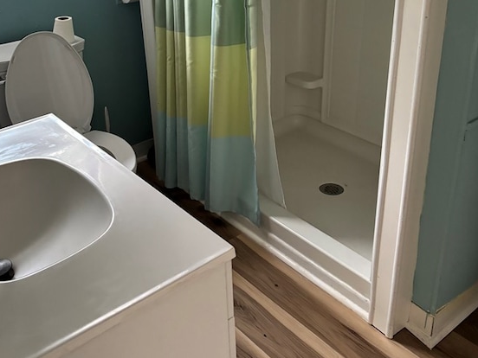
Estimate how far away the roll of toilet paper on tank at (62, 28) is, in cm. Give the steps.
Edges: (69, 16), (69, 43)
Actual size ≈ 10.0 cm
Apparent size = 43 − 16 = 27 px
Focal length ≈ 540 px
Distance from the camera = focal length × actual size ÷ apparent size = 540 × 10.0 ÷ 27 = 200.0 cm
